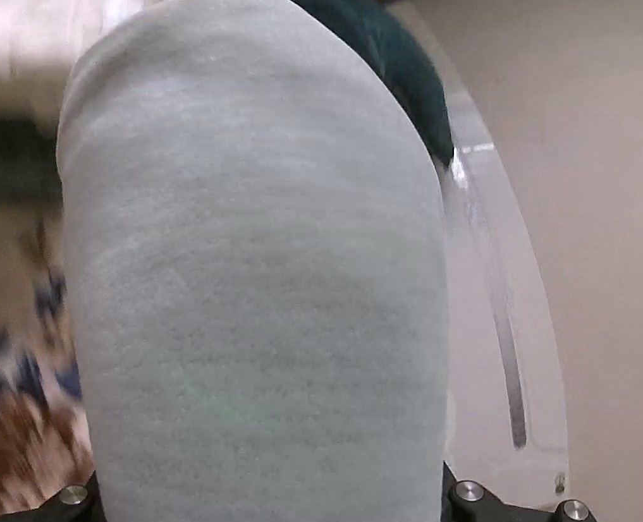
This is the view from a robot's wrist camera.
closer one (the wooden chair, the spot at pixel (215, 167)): Not found.
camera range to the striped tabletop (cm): Striped tabletop not found.
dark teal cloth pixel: (367, 30)
